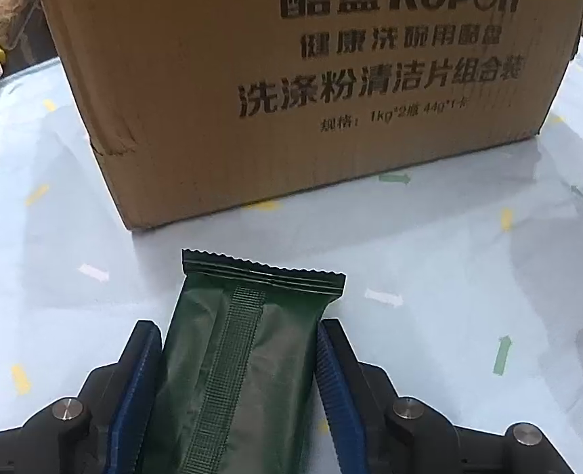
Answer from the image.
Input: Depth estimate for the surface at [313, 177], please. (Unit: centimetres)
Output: 17.3 cm
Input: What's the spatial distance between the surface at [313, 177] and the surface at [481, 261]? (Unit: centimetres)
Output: 7.9 cm
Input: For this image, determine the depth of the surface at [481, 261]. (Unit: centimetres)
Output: 15.9 cm
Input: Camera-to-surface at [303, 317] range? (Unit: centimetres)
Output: 12.1 cm
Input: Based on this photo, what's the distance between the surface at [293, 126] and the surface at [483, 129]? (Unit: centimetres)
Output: 10.4 cm
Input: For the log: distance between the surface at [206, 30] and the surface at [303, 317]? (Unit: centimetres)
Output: 8.9 cm
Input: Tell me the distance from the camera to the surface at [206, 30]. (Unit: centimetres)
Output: 10.8 cm
